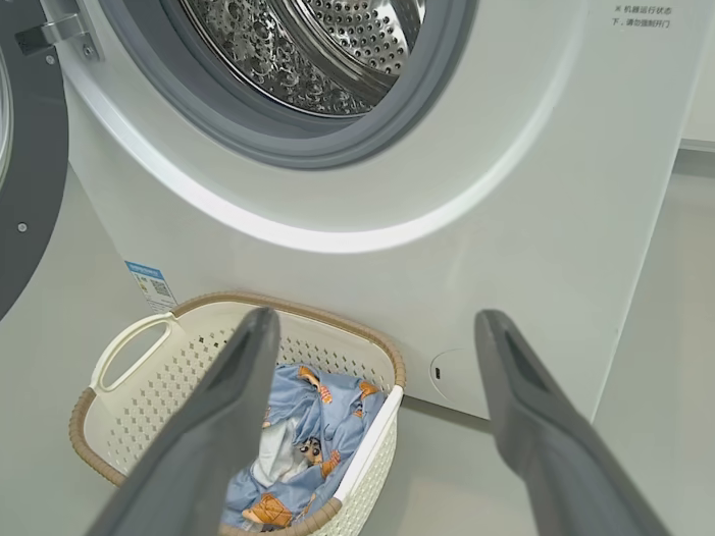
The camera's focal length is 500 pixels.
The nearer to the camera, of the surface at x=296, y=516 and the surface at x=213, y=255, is the surface at x=296, y=516.
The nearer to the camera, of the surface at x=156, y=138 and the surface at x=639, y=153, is the surface at x=639, y=153.
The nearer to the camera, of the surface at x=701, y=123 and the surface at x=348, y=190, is the surface at x=348, y=190.
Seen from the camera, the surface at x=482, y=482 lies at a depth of 49 centimetres.
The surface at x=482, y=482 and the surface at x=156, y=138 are 45 centimetres apart.
